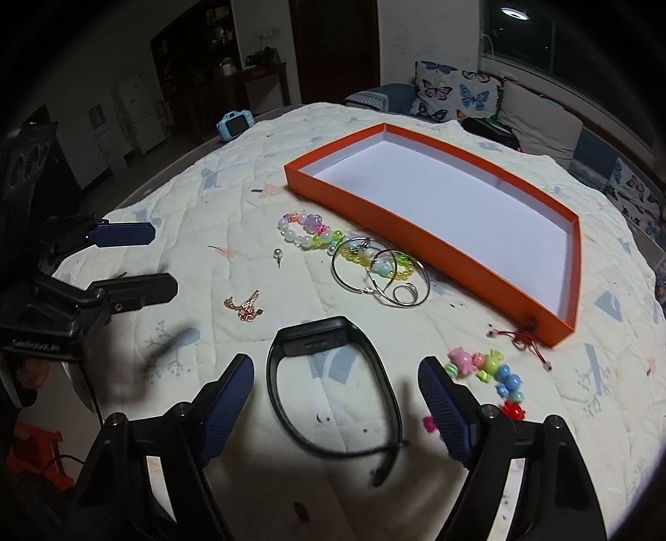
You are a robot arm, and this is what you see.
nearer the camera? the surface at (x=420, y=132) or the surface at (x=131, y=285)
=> The surface at (x=131, y=285).
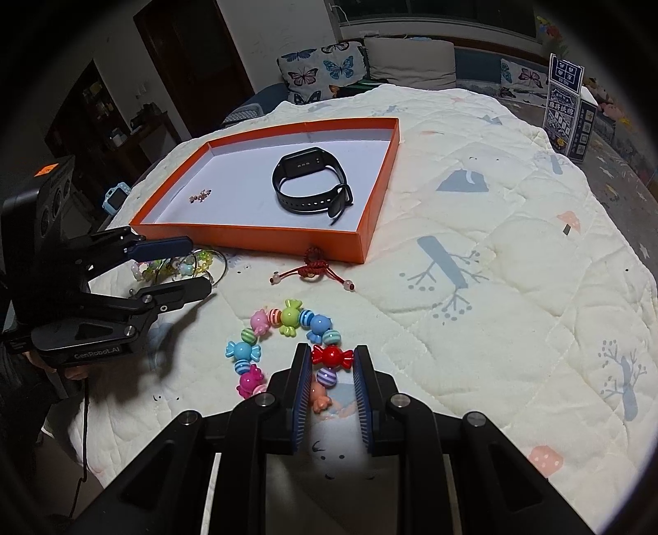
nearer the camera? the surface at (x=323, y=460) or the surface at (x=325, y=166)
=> The surface at (x=323, y=460).
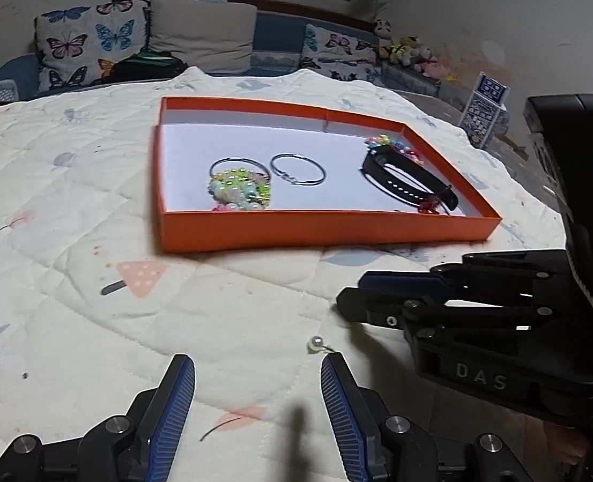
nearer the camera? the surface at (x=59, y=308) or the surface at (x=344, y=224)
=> The surface at (x=59, y=308).
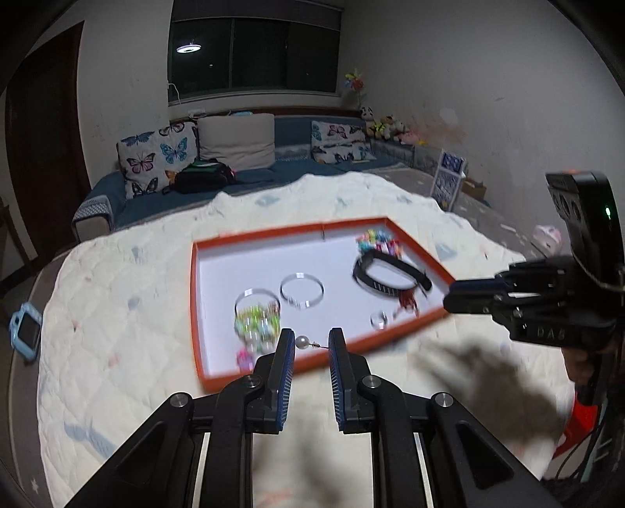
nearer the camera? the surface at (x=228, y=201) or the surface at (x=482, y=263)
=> The surface at (x=482, y=263).
